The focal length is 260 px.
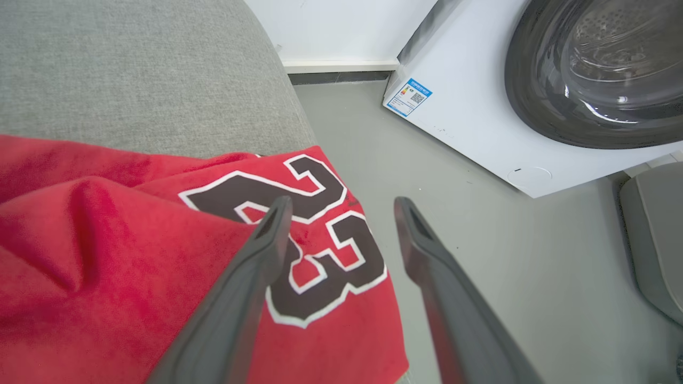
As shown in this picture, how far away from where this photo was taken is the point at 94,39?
0.149 metres

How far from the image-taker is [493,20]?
481 mm

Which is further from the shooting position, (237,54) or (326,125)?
(326,125)

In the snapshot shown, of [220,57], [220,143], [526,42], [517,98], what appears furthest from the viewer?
[517,98]

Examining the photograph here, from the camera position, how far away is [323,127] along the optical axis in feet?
2.157

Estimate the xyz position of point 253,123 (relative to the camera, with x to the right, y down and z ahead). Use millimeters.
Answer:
(-60, -45, 179)

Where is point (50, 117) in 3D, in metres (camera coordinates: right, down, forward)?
(-0.145, -0.036, 0.123)

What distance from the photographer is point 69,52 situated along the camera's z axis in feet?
0.458

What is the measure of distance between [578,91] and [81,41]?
75.5cm

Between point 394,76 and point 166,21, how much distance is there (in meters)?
0.664

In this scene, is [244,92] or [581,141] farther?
[581,141]

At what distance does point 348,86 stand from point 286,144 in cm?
61.8

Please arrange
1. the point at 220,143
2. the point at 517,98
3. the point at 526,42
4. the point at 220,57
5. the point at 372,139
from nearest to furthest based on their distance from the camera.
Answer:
the point at 220,143 → the point at 220,57 → the point at 526,42 → the point at 517,98 → the point at 372,139

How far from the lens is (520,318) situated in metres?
0.688

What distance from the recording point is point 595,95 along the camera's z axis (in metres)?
0.513

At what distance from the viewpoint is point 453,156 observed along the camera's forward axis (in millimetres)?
815

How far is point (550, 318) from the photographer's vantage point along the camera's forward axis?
730 mm

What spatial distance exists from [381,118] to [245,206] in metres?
0.673

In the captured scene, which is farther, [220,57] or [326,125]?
[326,125]

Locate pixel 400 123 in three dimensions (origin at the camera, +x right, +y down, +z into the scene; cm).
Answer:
(17.9, -19.6, 77.4)

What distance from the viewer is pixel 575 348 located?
725 millimetres

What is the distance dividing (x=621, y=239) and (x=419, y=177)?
926mm

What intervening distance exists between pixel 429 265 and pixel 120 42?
21.5 cm
